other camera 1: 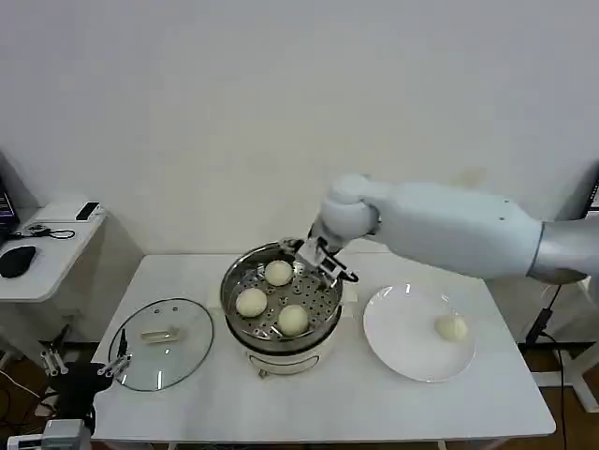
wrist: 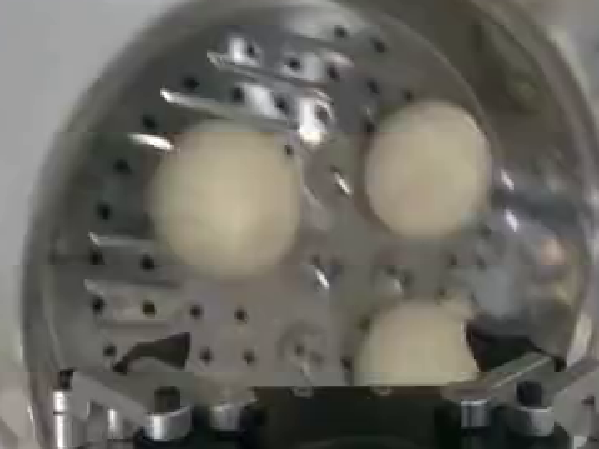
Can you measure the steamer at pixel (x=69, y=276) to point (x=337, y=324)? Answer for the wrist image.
About 15.1 cm.
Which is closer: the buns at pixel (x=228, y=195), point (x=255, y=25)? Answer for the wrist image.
The buns at pixel (x=228, y=195).
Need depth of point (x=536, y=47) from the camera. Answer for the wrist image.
About 27.1 cm.
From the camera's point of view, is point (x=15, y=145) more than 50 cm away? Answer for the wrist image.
No.
